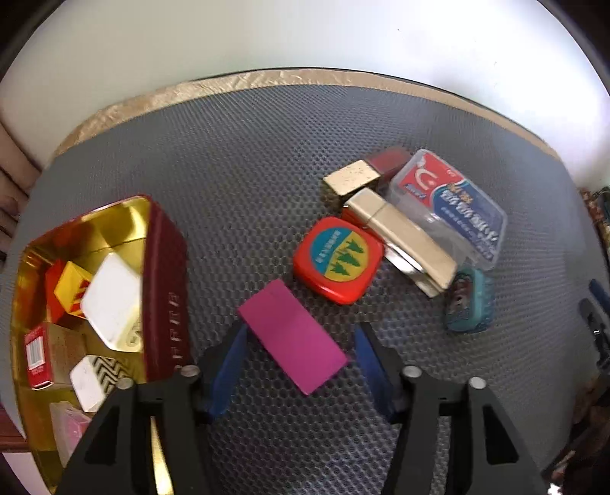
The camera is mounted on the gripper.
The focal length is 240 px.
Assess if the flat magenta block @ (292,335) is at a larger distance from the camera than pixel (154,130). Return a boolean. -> false
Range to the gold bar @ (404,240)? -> 0.130 m
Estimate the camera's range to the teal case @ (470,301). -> 0.111 m
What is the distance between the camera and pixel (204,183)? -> 0.172 m
